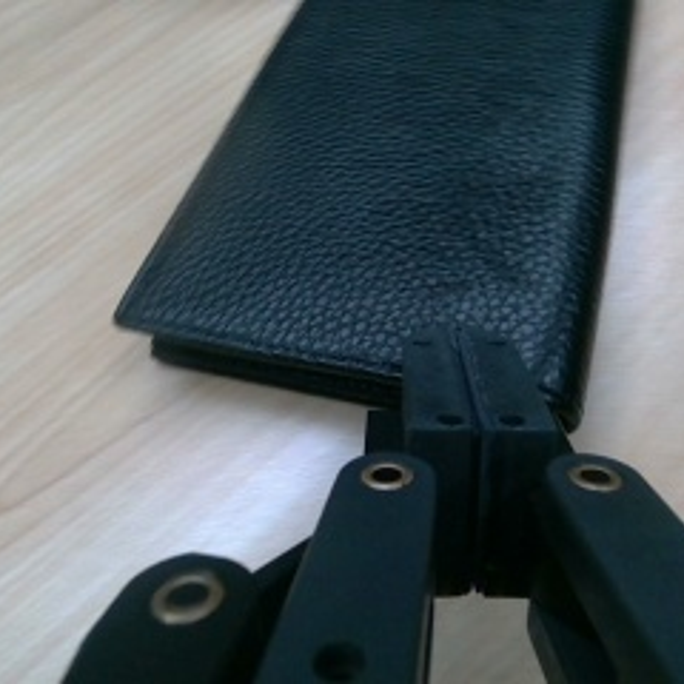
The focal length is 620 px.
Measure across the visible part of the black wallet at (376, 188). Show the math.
Physical size ≈ 9.5 cm
Edges: (203, 168), (608, 215)
Size in pixels = sqrt((608 - 203)^2 + (215 - 168)^2) = 408 px
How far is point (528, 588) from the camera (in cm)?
7.7
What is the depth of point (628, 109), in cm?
16.3
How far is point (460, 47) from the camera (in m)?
0.166
